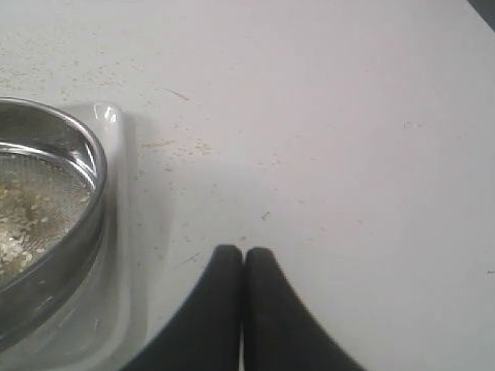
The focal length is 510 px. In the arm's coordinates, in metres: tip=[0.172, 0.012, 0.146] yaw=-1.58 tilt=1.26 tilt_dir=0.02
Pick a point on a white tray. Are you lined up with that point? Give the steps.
White tray: at (116, 235)
Where the gripper would land if lowered straight down: below the picture
Offset right in the picture ~ -0.093 m
Offset up in the picture ~ 0.160 m
Picture right, in the arm's axes = (cos(yaw), sin(yaw)) = (cos(-1.58), sin(-1.58)) = (-0.009, -1.000)
Picture up, in the arm's axes = (-sin(yaw), cos(yaw)) = (1.000, -0.009)
Move = offset right * picture right + offset up * picture up = -0.093 * (-0.009, -1.000) + 0.160 * (1.000, -0.009) = (0.161, 0.092) m
Target = tip + move = (0.172, 0.012) + (0.161, 0.092) = (0.333, 0.104) m
Distance to move = sqrt(0.161**2 + 0.092**2) = 0.185 m
Lined up (within 0.02 m)? 0.185 >= 0.02, so no
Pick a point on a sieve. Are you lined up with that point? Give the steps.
Sieve: at (2, 223)
Where the gripper would land if lowered straight down: below the picture
Offset right in the picture ~ -0.173 m
Offset up in the picture ~ 0.170 m
Picture right, in the arm's axes = (cos(yaw), sin(yaw)) = (cos(-1.58), sin(-1.58)) = (-0.009, -1.000)
Picture up, in the arm's axes = (-sin(yaw), cos(yaw)) = (1.000, -0.009)
Move = offset right * picture right + offset up * picture up = -0.173 * (-0.009, -1.000) + 0.170 * (1.000, -0.009) = (0.172, 0.171) m
Target = tip + move = (0.172, 0.012) + (0.172, 0.171) = (0.344, 0.183) m
Distance to move = sqrt(0.172**2 + 0.171**2) = 0.243 m
Lined up (within 0.02 m)? 0.243 >= 0.02, so no
